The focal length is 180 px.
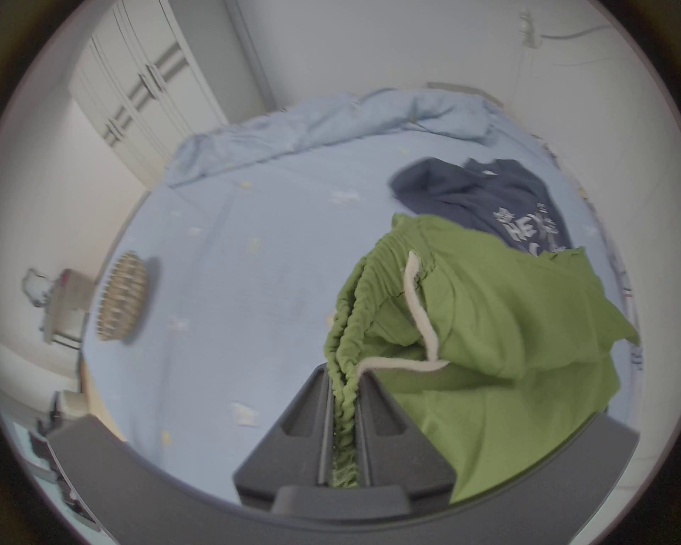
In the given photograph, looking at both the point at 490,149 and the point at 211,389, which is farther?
the point at 490,149

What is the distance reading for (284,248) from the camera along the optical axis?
31.5 centimetres

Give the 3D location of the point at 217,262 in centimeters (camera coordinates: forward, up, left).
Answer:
(33.3, 2.2, 25.2)

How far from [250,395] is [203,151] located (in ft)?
3.087

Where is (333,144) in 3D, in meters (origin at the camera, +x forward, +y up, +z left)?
(0.458, 0.362, 0.019)

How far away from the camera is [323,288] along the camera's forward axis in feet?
0.878

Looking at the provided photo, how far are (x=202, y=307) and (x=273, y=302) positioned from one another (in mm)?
157

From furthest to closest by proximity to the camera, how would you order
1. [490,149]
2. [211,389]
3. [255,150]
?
[255,150] > [490,149] > [211,389]

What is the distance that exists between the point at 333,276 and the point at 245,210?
0.927ft

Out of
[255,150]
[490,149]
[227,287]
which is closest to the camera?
[227,287]

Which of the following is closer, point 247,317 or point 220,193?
point 247,317

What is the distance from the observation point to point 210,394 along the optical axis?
0.715 ft

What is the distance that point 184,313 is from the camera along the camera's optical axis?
0.293 metres

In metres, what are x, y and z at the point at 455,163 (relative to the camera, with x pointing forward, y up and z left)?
(0.352, 0.259, -0.273)

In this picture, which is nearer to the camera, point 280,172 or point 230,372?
point 230,372

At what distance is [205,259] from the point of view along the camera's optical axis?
0.344 metres

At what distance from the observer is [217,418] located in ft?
0.655

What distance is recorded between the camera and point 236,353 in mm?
244

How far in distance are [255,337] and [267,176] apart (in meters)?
0.408

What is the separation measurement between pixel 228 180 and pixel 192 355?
50.0 centimetres

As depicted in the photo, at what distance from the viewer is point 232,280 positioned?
1.001 ft

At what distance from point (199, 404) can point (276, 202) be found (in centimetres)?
41.4

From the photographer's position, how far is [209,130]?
2.725 feet
